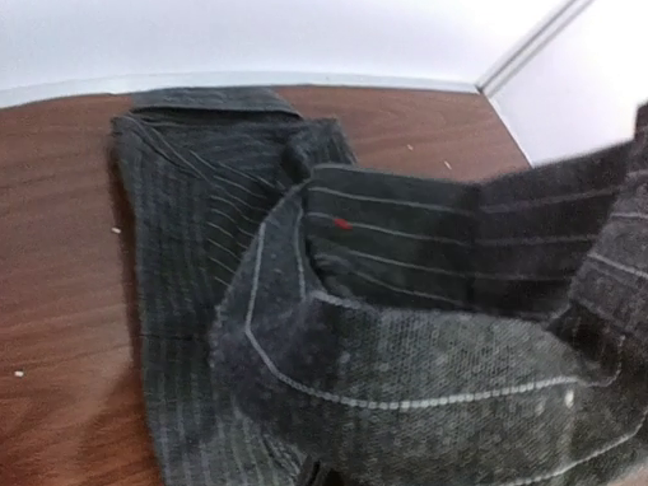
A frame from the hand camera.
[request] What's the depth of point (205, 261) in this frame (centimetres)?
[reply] 30.4 centimetres
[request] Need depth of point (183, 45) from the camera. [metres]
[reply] 0.364 metres
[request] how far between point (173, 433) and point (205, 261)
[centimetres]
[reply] 12.4 centimetres
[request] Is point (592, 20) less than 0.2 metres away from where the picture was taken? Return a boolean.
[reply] false
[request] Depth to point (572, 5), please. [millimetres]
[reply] 537 millimetres
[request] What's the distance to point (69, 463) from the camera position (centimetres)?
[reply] 20.5 centimetres
